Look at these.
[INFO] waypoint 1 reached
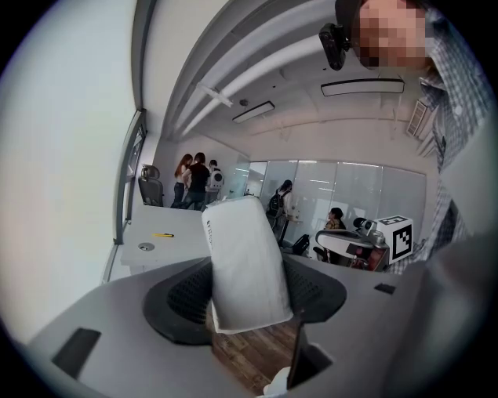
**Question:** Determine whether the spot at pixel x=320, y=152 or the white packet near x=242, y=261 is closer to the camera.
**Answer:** The white packet near x=242, y=261

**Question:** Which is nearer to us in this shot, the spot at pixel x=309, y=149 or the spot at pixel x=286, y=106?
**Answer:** The spot at pixel x=286, y=106

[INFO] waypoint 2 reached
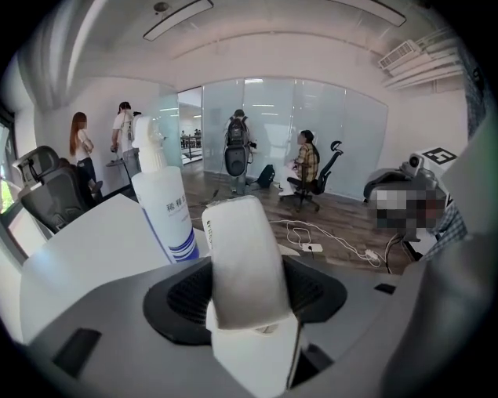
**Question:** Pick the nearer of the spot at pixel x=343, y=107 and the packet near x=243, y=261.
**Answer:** The packet near x=243, y=261

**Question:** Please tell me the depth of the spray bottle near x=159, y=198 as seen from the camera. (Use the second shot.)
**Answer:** 0.11 m

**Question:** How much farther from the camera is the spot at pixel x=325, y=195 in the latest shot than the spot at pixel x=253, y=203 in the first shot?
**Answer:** 2.22 m

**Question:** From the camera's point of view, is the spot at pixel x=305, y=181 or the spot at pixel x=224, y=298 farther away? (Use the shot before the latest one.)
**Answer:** The spot at pixel x=305, y=181

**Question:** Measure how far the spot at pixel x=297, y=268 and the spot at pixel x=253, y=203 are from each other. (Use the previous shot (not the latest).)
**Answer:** 0.06 m

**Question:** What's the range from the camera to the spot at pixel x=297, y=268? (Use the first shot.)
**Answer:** 0.07 m

